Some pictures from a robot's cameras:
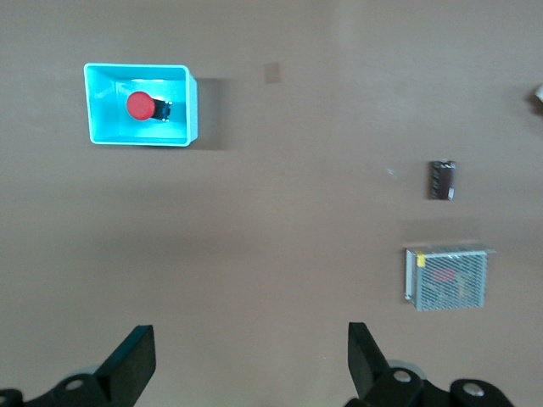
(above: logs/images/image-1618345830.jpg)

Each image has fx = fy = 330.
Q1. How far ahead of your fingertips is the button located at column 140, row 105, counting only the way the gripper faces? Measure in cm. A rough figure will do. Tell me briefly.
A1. 30 cm along the approach axis.

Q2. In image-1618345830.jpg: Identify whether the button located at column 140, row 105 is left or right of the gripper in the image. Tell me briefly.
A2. Going by the photo, left.

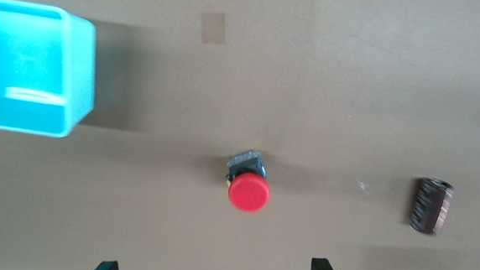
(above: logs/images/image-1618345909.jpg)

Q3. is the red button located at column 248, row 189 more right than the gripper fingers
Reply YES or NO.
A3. YES

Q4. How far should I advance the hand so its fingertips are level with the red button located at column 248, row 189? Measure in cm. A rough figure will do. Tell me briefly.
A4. I'd say 14 cm.

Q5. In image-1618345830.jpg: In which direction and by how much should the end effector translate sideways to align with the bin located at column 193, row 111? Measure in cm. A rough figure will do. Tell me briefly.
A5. Maybe 11 cm left.

